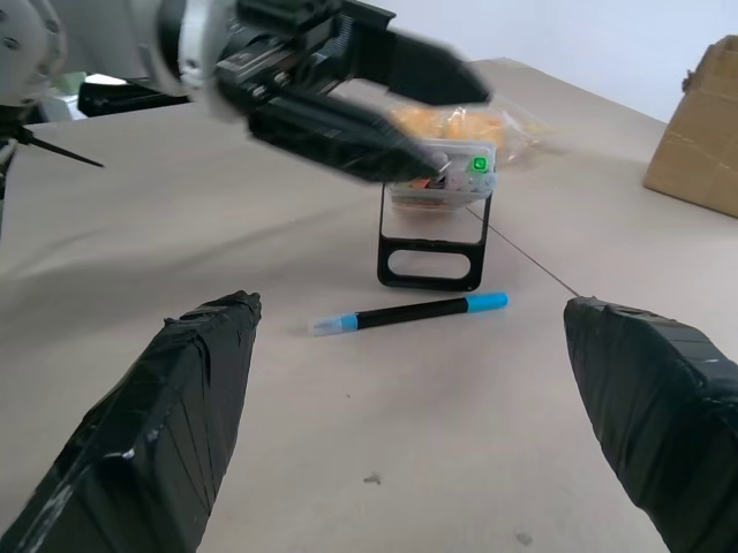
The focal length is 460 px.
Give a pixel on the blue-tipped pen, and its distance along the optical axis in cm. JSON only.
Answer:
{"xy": [408, 313], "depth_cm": 31.9}

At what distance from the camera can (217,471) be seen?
0.076 meters

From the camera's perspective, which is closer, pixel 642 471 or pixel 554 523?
pixel 642 471

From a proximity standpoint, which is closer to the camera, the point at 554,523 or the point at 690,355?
the point at 690,355

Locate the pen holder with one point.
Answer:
[432, 232]

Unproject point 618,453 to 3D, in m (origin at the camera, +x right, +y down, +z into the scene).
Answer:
(0.044, 0.031, 0.078)

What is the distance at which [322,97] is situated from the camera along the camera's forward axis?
16.4 centimetres

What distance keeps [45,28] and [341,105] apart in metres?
0.124

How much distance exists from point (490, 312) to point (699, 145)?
283mm

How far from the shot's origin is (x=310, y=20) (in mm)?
182

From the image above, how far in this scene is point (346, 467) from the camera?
23.7cm

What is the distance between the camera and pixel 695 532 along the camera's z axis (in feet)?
0.205

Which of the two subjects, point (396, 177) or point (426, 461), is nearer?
point (396, 177)

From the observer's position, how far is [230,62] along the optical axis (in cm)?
16.7

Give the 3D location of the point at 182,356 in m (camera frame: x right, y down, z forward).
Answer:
(-0.027, 0.012, 0.068)

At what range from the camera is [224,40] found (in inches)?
6.94

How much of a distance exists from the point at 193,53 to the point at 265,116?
42 millimetres

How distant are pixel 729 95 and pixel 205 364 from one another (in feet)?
1.638

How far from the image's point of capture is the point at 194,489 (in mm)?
67
